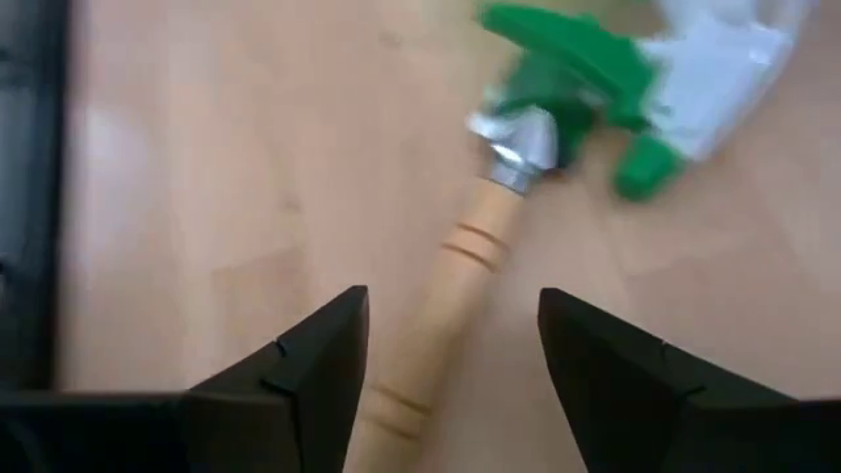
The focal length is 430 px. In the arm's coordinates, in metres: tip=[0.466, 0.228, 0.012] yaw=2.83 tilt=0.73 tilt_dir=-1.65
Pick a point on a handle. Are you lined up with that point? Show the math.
Handle: pixel (454, 281)
Going straight down, the gripper lands at: (466, 318)
Gap right in the picture: about -0.003 m
Gap up in the picture: about 0.010 m
Picture right, in the arm's axes = (cos(yaw), sin(yaw)) = (cos(2.83), sin(2.83)) = (-0.952, 0.307)
Picture up, in the arm's axes = (-sin(yaw), cos(yaw)) = (-0.307, -0.952)
Move = gap right * picture right + gap up * picture up = -0.003 * (-0.952, 0.307) + 0.010 * (-0.307, -0.952) = (0.000, -0.010) m
Goal = tip + move = (0.466, 0.228) + (0.000, -0.010) = (0.466, 0.218) m
Length of the move = sqrt(0.000^2 + (-0.010)^2) = 0.010 m
Lined up (within 0.02 m)? 0.010 < 0.02, so yes
